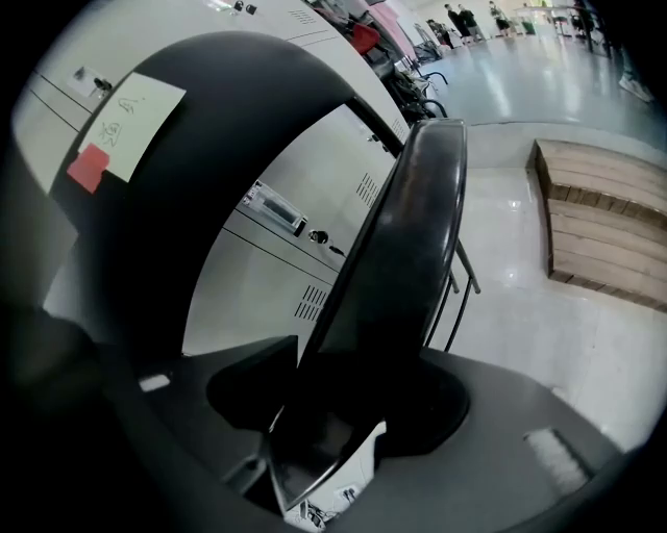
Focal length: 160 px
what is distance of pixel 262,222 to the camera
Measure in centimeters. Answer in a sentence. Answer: Pixel 262,222 lies at roughly 21.6 cm from the camera.
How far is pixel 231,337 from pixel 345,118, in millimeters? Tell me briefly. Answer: Straight-line distance, pixel 231,337 to pixel 345,118: 475 mm.
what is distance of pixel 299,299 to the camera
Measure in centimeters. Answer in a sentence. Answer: The camera sees pixel 299,299 at a depth of 28.0 cm.
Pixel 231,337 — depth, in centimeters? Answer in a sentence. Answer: The camera is separated from pixel 231,337 by 20.7 cm.
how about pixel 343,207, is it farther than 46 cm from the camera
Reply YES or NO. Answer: NO
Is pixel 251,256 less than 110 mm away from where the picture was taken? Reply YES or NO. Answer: NO
